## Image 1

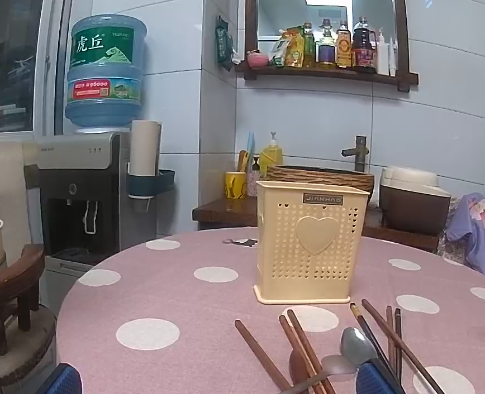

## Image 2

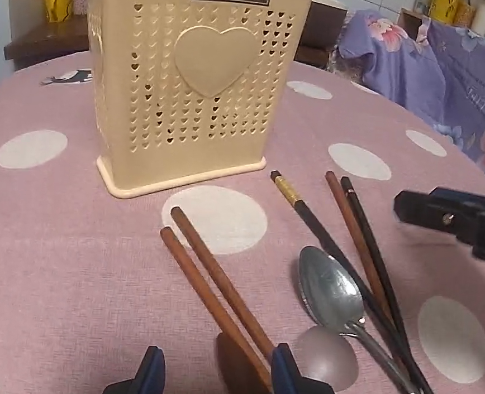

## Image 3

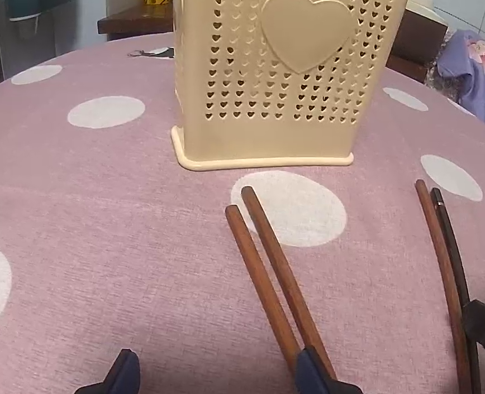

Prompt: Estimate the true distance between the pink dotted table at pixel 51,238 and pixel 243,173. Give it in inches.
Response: ~5.0 in

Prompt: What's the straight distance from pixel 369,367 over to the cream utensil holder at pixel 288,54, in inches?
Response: ~6.6 in

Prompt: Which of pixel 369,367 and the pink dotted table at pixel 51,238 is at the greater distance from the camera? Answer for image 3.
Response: the pink dotted table at pixel 51,238

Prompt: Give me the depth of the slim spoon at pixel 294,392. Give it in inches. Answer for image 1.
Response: ~9.6 in

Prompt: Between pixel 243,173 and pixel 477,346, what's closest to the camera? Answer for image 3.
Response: pixel 477,346

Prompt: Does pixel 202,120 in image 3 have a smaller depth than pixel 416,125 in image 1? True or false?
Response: true

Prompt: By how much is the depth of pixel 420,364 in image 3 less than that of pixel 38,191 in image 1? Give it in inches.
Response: 35.2 in

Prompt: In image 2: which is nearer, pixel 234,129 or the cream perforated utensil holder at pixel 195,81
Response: the cream perforated utensil holder at pixel 195,81

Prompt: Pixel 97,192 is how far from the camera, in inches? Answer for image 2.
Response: ~9.3 in

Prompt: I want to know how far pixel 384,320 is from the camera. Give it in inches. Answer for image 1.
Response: ~15.1 in

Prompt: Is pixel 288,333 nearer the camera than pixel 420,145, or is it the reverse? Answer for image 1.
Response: pixel 288,333

